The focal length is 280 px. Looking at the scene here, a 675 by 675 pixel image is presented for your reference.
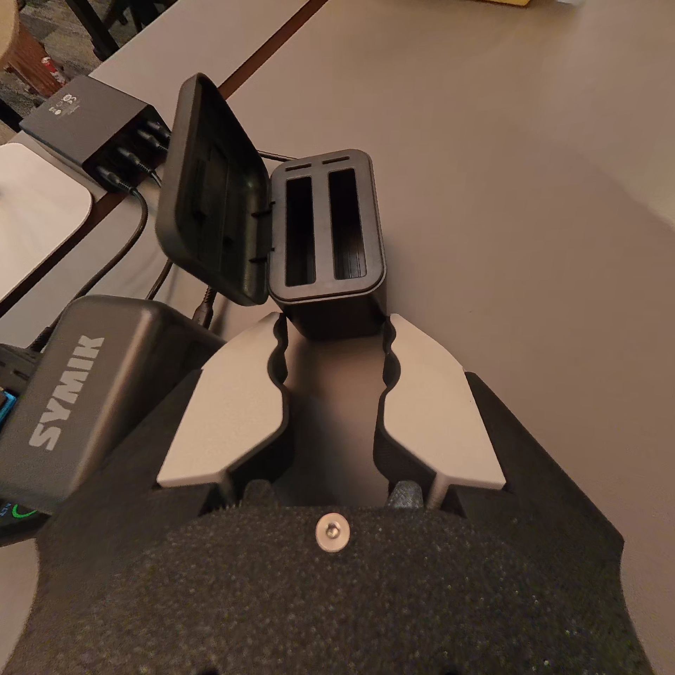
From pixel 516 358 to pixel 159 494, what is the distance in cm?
14.6

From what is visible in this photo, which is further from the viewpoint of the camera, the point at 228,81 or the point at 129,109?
the point at 228,81

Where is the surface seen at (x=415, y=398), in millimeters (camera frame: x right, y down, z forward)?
(22, 18, 82)

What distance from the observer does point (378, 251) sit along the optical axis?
109 millimetres

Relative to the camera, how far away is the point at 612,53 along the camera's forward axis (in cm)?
19.0

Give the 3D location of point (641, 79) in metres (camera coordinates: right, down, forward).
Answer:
(0.191, -0.162, 0.178)

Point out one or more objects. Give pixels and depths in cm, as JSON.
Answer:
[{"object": "black power hub", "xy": [91, 124], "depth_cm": 21.0}, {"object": "black charger", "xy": [321, 226], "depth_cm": 11.7}, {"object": "grey lettered block", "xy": [84, 394], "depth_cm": 9.5}]

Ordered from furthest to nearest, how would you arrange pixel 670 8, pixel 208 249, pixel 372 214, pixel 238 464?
pixel 670 8, pixel 372 214, pixel 208 249, pixel 238 464

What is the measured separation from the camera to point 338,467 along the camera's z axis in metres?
0.132

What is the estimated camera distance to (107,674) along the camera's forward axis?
0.035m

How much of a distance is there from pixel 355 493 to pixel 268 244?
4.57 inches

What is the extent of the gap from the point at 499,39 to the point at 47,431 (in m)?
0.354

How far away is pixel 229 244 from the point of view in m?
0.104

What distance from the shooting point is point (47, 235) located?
0.211 m

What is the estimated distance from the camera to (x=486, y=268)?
0.504ft

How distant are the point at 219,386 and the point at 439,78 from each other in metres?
0.263

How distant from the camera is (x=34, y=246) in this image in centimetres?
20.9

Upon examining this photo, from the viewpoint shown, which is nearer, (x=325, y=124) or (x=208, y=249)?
(x=208, y=249)
